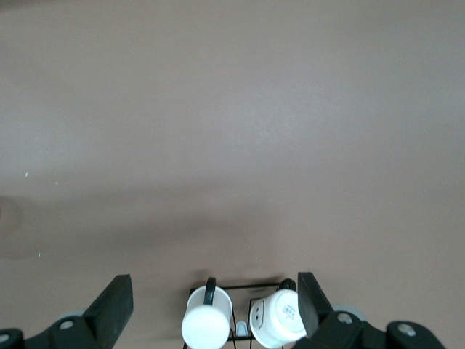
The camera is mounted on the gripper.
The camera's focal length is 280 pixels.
[request] Give the lateral move that would center the gripper on the cup at <205, 327>.
[reply] Left by 36 millimeters.
[request] How much up or down, in end-effector terms, separates the jaws' aim from the cup at <205, 327>?
[reply] Down by 245 millimeters.
